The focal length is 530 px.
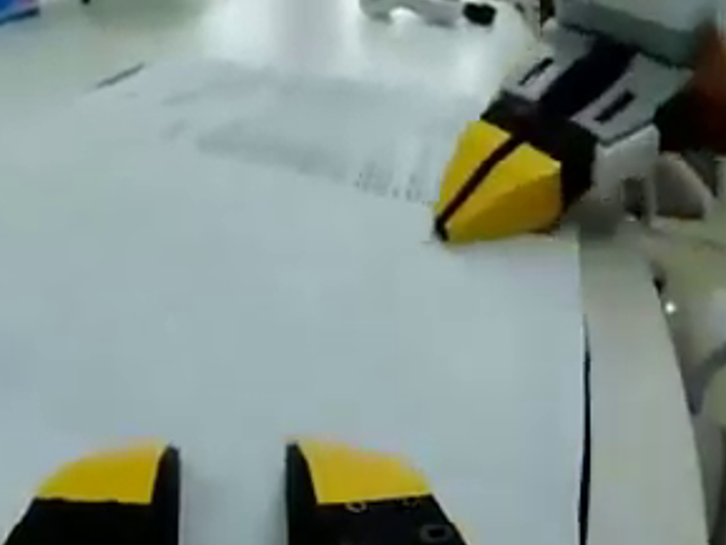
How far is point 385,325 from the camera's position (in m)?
0.167

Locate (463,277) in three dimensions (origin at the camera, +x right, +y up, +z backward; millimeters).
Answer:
(36, -2, -190)

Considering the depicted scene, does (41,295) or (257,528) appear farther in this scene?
(41,295)

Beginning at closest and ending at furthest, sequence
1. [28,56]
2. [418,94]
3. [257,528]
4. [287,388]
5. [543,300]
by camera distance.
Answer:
1. [257,528]
2. [287,388]
3. [543,300]
4. [418,94]
5. [28,56]

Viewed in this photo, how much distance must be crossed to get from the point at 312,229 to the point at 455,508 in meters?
0.121

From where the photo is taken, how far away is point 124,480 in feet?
0.304

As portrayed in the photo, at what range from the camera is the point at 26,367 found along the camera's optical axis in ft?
0.425

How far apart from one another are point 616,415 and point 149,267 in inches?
6.52

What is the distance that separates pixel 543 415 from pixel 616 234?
138mm

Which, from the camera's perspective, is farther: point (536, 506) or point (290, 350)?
point (290, 350)

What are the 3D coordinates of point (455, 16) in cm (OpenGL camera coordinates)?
(13.6, 32.1, -62.8)

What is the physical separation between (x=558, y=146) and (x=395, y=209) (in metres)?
0.073

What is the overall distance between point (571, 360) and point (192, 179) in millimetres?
173

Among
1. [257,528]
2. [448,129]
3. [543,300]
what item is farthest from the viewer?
[448,129]

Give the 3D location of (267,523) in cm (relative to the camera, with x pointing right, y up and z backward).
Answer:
(-1.8, -5.7, -11.0)

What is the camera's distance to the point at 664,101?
186mm

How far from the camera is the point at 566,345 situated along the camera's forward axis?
6.58 inches

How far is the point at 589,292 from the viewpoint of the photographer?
0.204 meters

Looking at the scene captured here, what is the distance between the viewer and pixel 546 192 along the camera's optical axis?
18.9cm

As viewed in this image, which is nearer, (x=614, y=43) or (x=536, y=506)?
(x=536, y=506)

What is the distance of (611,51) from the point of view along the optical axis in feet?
0.687

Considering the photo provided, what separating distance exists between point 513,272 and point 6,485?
6.95 inches

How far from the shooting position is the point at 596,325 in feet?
0.614
